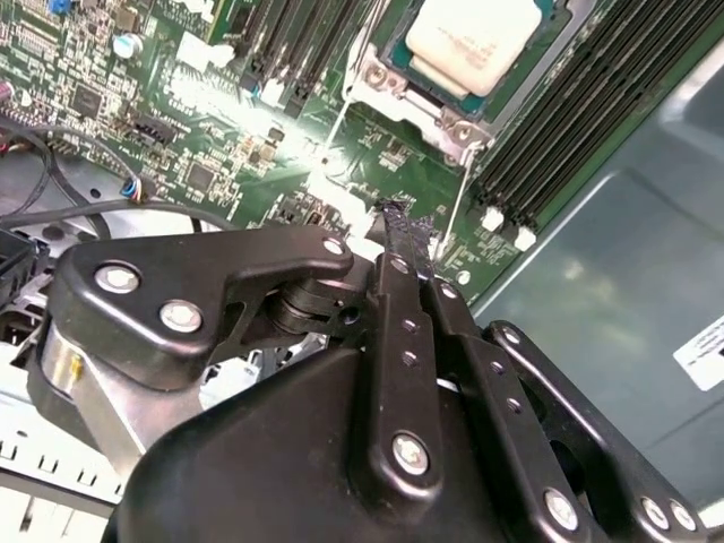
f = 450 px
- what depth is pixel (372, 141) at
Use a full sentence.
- Looking through the camera, pixel (372, 141) is about 21 centimetres away.
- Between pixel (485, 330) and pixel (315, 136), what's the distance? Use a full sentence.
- The direct distance between pixel (485, 330) and pixel (315, 136) works out to 13 centimetres.
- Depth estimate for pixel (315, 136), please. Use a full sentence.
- Pixel (315, 136) sits 21 centimetres from the camera.
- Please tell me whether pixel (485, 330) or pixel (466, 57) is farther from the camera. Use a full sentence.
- Of the pair pixel (485, 330) and pixel (466, 57), the one farther out is pixel (466, 57).
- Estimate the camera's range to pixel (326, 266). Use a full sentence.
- The distance between the lens and pixel (326, 266) is 11 centimetres.
